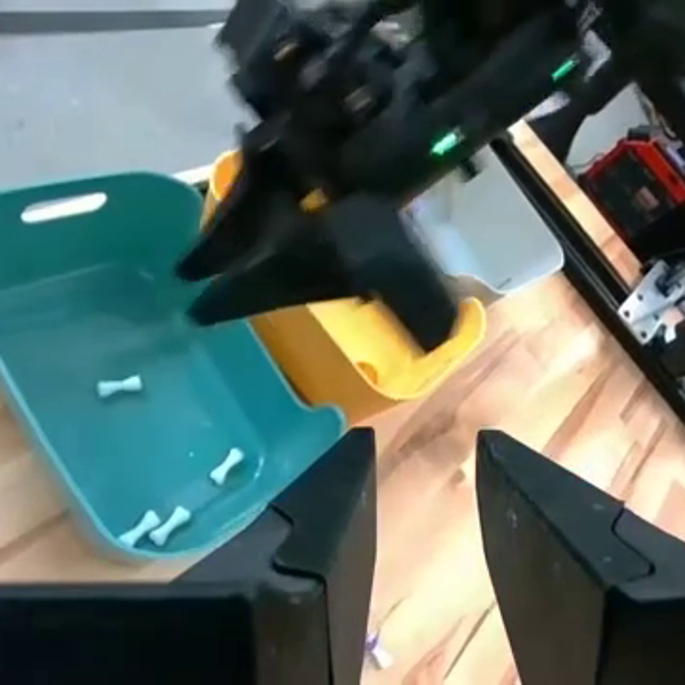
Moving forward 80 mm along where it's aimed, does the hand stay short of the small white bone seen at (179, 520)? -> Yes
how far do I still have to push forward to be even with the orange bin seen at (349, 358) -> Roughly 25.3 cm.
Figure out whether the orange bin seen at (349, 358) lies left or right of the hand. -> Hmm, left.
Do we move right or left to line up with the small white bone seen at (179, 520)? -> Hmm, left.
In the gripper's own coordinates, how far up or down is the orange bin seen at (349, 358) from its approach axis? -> It's 7.8 cm down.
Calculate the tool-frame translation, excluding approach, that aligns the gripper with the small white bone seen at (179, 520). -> Go 12.0 cm left and 15.4 cm down.
